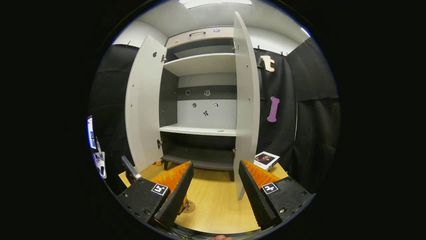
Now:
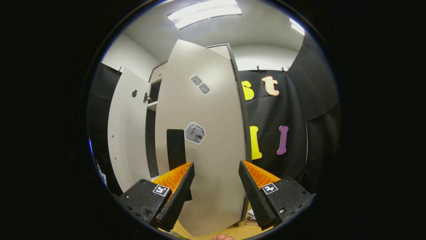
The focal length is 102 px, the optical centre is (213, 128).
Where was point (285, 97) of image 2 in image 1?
[280, 75]
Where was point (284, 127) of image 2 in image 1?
[275, 99]
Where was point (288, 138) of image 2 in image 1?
[278, 110]
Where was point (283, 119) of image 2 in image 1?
[276, 93]
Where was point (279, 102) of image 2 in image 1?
[273, 77]
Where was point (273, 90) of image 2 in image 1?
[269, 67]
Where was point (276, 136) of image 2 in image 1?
[267, 103]
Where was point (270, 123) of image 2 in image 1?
[263, 92]
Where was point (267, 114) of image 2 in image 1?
[261, 84]
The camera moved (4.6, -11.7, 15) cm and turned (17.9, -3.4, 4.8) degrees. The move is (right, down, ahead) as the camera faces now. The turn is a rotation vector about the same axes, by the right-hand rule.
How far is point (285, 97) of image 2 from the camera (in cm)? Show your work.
Same point in image 1: (280, 75)
Lens distortion: too large to triangulate
Estimated depth: about 68.9 cm
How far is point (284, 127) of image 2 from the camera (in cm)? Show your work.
Same point in image 1: (275, 99)
Lens distortion: too large to triangulate
Estimated depth: about 66.7 cm
